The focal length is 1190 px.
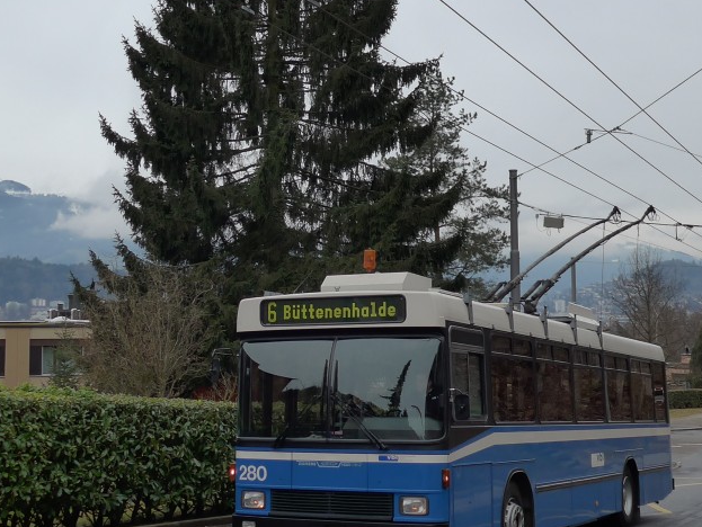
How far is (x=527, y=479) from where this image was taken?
13.6 meters

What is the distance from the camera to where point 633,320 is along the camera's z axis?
76.2 meters

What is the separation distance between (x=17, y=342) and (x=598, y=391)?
51.2 metres

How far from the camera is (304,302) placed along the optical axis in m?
12.3

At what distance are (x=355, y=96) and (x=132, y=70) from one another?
641 centimetres

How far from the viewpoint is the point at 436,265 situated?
32.6m

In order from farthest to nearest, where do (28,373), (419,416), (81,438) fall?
(28,373)
(81,438)
(419,416)

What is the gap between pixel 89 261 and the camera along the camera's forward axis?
1271 inches

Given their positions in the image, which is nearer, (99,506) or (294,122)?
(99,506)

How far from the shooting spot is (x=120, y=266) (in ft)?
110

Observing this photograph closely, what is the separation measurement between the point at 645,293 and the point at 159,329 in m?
57.1

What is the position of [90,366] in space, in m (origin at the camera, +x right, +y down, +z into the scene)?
(-5.95, 2.35, 27.44)

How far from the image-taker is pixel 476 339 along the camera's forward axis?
12.6 m

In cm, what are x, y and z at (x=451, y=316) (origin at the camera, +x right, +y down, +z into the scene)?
(100, 53, 1206)

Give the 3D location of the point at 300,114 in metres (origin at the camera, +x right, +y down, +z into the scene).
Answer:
(-1.40, -4.11, 32.66)

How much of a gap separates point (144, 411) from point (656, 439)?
30.1 ft

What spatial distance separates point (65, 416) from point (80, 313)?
698 inches

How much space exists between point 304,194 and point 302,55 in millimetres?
3857

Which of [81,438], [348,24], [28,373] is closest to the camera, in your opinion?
[81,438]

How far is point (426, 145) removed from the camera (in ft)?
149

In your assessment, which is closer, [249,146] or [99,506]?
[99,506]

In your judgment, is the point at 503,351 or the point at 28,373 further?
the point at 28,373

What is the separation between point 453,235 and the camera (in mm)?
33021
